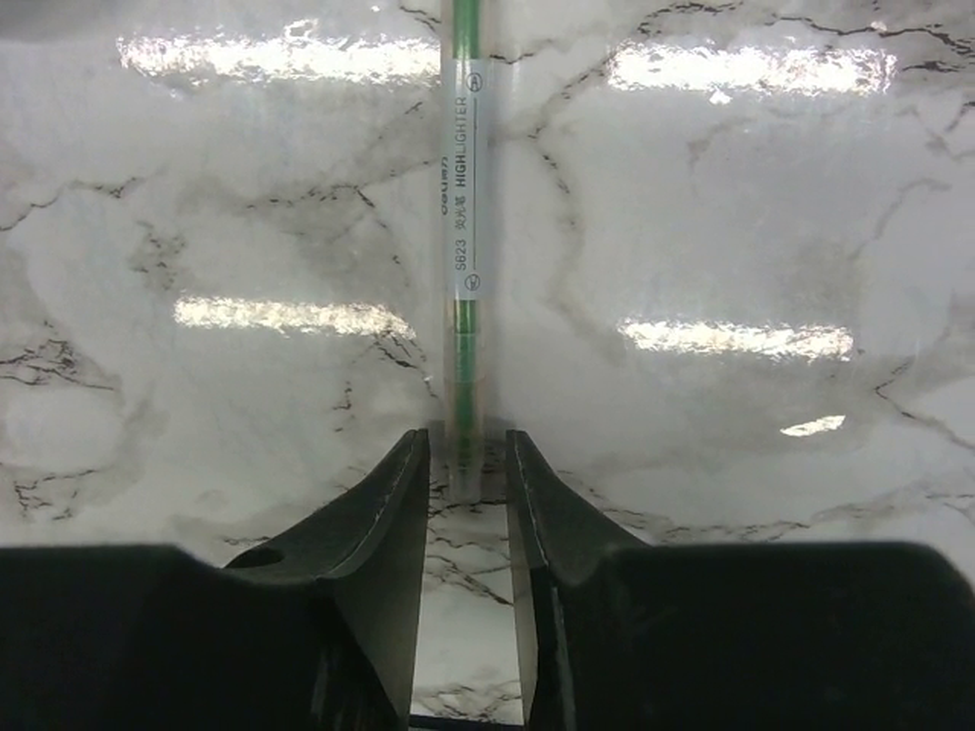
[request] tool tip to the thin green pen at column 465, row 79, distance please
Give it in cm.
[reply] 8.4 cm
